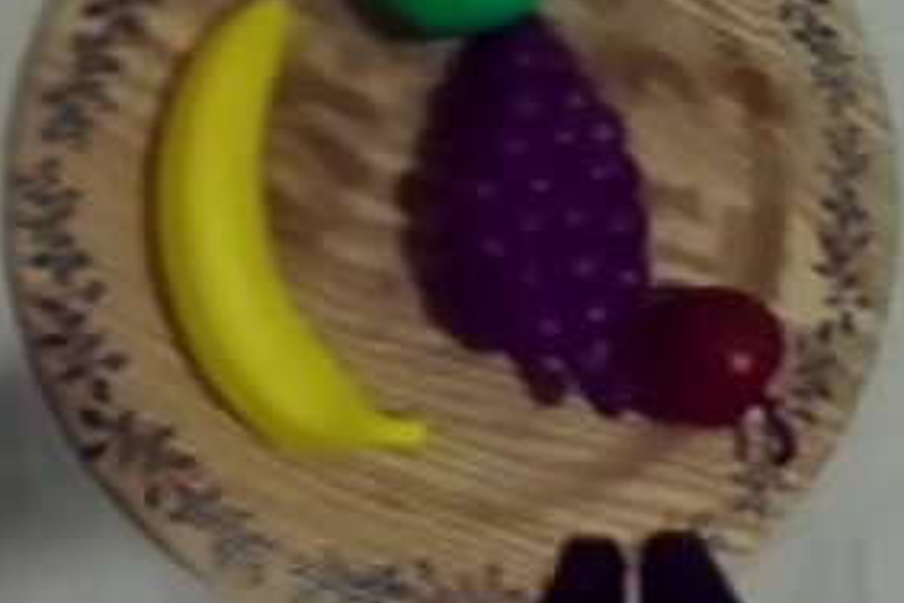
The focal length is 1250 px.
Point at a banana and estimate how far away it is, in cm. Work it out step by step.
Location: (274, 370)
Endpoints: (196, 53), (325, 450)
Apparent size = sqrt((325 - 196)^2 + (450 - 53)^2) = 417 px
Real size ≈ 13.3 cm
Depth = focal length * real size / apparent size = 1250 * 13.3 / 417 = 39.9 cm
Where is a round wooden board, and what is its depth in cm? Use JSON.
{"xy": [386, 546], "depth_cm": 41.0}
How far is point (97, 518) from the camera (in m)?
0.382
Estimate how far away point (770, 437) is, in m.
0.462
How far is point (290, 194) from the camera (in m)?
0.410
